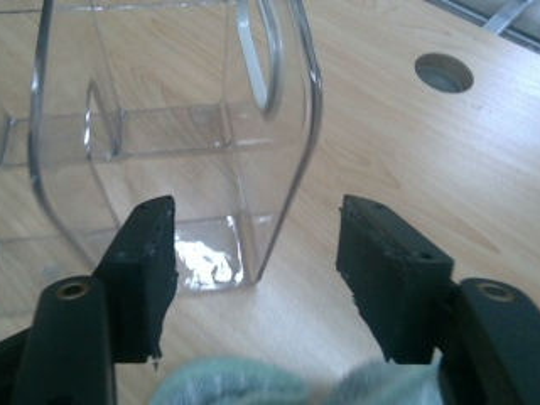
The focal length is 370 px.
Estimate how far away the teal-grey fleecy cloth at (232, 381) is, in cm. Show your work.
Real size: about 7.2 cm
Edges: (162, 381), (304, 381)
Size in pixels = 304 - 162 = 142 px
Distance = focal length * real size / size in pixels = 370 * 7.2 / 142 = 18.8 cm
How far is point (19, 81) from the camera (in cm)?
28.8
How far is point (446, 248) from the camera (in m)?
0.232
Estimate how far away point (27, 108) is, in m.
0.274
